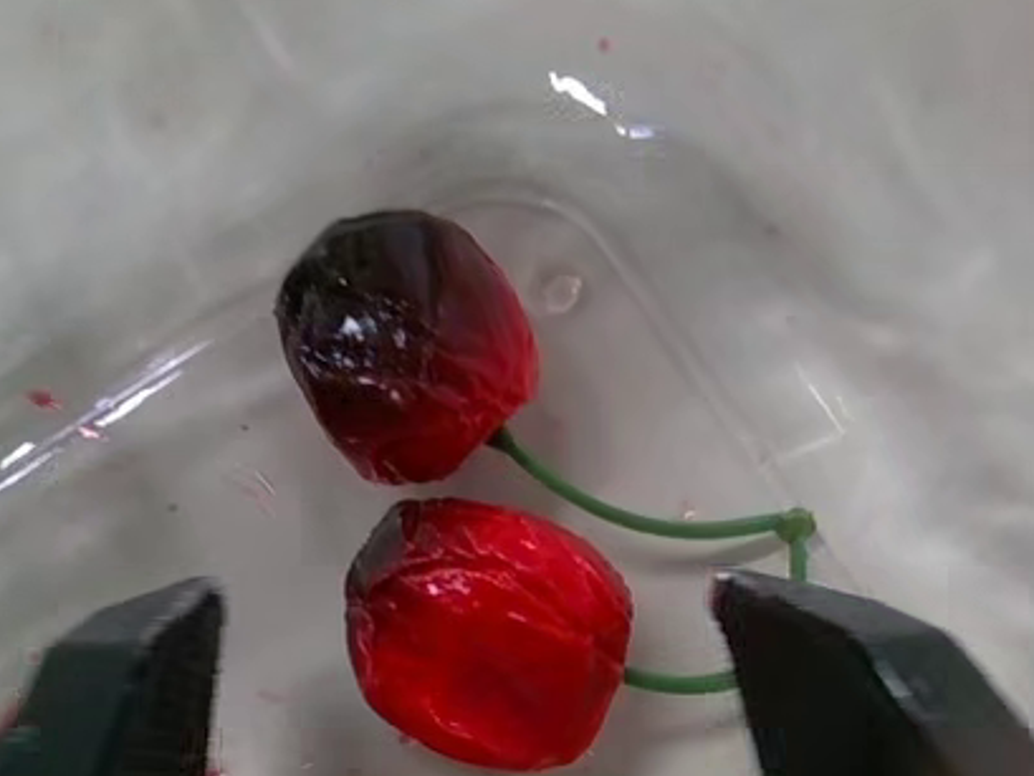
If we cropped this photo down to only its left half, would the thin green stem at (790, 524) still be in it? Answer in JSON.
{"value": "no"}
If the thin green stem at (790, 524) stays put and the glossy round cherry at (408, 337) is nudged so they touch, which way is the glossy round cherry at (408, 337) nudged, left or right, as the camera sees it? Answer in JSON.
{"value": "right"}
Scrolling through this picture from its lower end, which of the thin green stem at (790, 524) or the glossy round cherry at (408, 337) do you come across first? Answer in JSON.
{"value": "the thin green stem"}
